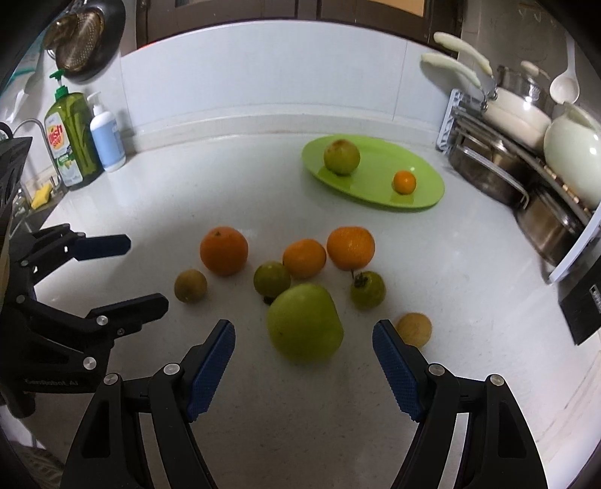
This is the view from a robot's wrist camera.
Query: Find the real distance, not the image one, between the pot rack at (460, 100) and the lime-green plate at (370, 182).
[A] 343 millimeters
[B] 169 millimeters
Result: [A] 343 millimeters
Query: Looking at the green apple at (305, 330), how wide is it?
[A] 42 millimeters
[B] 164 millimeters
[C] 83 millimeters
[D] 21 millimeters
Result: [A] 42 millimeters
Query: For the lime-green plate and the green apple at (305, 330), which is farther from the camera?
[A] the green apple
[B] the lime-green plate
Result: [B] the lime-green plate
